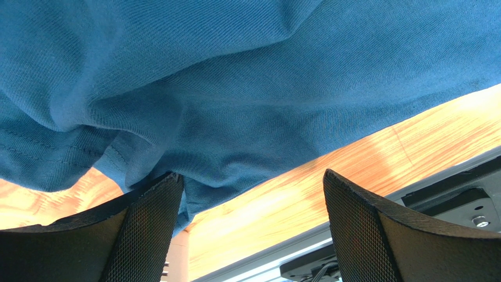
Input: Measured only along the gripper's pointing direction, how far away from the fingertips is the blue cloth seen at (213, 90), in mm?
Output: 6 mm
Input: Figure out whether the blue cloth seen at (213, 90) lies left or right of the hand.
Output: left
